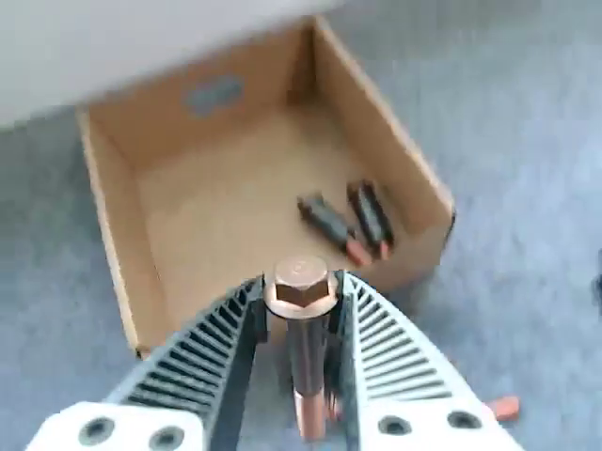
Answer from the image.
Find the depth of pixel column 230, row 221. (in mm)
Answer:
340mm.
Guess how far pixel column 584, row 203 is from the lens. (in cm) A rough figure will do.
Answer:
30cm.
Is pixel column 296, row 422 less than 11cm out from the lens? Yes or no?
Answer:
No.
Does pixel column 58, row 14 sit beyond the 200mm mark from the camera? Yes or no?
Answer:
Yes.
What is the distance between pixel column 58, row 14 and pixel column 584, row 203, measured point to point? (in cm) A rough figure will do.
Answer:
44cm.
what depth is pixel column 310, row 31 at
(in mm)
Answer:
333mm.
